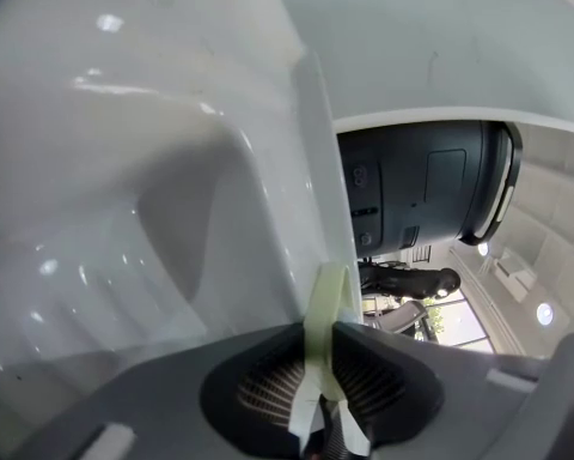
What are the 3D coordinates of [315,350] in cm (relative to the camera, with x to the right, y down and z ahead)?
(1.5, 7.1, 9.3)

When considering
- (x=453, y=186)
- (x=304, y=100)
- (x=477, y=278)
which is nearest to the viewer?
(x=304, y=100)

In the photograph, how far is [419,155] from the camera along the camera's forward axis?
36.5cm

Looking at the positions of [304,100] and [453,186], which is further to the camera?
[453,186]

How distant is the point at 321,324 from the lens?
0.095 metres

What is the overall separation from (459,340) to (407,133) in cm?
585.0

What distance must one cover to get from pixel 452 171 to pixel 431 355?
0.543 metres

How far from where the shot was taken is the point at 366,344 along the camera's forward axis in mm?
65

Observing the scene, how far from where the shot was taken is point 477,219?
0.420 metres

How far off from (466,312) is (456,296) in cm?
57.7

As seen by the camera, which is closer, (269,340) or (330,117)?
(269,340)

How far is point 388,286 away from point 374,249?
1.838ft

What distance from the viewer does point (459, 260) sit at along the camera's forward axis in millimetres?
4056

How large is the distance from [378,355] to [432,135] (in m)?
0.504

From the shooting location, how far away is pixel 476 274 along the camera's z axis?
11.205ft

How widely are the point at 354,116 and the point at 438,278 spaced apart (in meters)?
1.066

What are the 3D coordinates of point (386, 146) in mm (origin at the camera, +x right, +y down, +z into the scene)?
(236, -206, 376)

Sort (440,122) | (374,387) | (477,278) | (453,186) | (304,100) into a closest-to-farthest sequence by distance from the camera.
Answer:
(374,387) → (304,100) → (440,122) → (453,186) → (477,278)

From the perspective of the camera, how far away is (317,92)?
12.0 cm

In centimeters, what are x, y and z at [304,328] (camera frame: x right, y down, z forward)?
(0.9, 5.7, 9.5)

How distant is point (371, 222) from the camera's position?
51.2 cm

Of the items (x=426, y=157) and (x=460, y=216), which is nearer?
(x=426, y=157)

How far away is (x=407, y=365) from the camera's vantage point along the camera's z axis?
4.5cm
